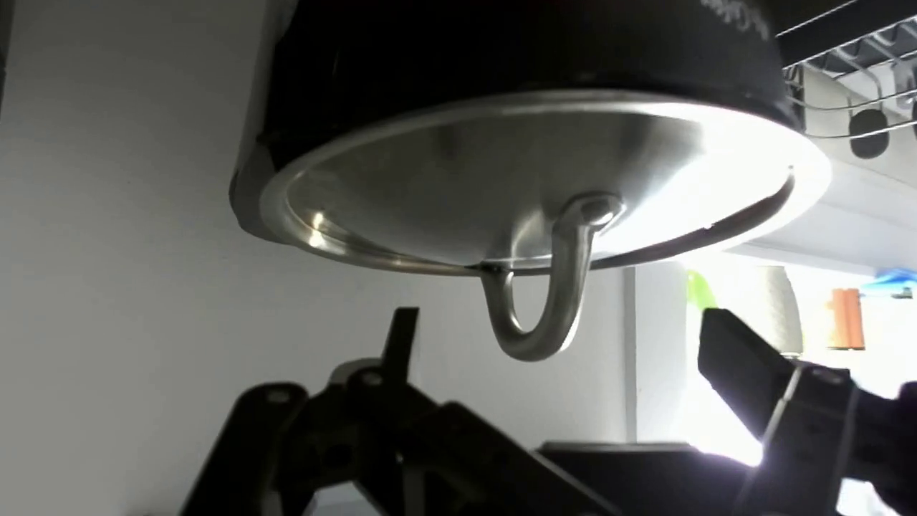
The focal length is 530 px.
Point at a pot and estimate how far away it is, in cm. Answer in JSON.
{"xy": [507, 138], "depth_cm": 13.1}
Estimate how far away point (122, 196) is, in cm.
31.4
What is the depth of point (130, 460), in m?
0.316
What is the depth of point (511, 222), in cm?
18.1
